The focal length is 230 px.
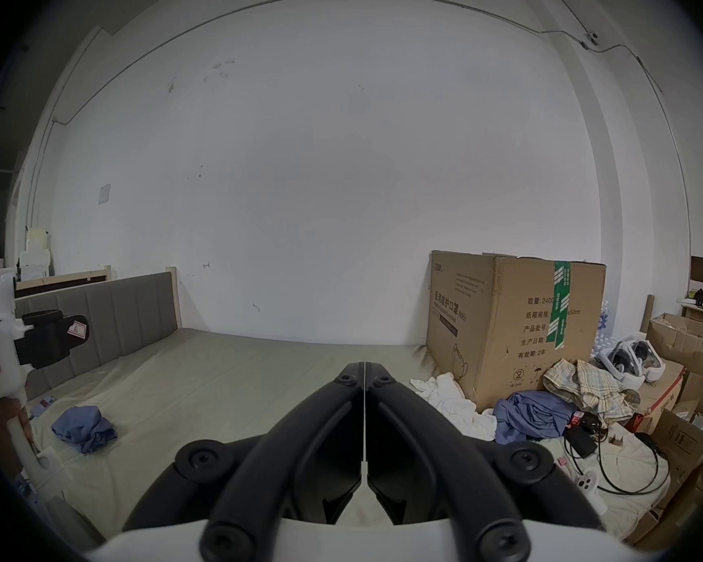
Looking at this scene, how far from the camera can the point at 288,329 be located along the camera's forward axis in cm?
121.4

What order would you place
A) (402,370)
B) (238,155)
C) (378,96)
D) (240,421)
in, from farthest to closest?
(238,155), (378,96), (402,370), (240,421)

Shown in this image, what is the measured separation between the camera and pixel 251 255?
117.4 cm

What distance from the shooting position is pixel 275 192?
44.11 inches

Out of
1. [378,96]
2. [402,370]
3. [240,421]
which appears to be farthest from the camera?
[378,96]

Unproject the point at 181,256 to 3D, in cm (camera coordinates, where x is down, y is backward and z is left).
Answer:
(-13.9, -119.7, 106.0)

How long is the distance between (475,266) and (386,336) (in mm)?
676

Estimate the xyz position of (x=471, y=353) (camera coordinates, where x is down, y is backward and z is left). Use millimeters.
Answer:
(227, -629, -366)

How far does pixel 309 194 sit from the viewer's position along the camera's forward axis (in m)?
1.112

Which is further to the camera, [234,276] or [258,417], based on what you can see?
[234,276]

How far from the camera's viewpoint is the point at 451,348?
801mm

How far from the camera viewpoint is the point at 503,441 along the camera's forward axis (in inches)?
16.62

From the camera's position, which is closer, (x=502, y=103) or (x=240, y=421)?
(x=240, y=421)

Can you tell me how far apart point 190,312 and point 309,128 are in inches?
51.15

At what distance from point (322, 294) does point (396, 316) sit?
39.7 centimetres

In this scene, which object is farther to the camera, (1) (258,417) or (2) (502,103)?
(2) (502,103)

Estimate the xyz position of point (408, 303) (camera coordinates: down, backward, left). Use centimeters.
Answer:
(11.9, -116.3, -29.0)

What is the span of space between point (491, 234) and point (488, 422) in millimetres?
948

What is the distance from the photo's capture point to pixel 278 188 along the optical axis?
1.117m

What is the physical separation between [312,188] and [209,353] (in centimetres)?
95.8

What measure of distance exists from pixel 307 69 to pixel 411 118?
0.724m

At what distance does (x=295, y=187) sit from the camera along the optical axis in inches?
43.74

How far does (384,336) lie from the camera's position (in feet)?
3.905
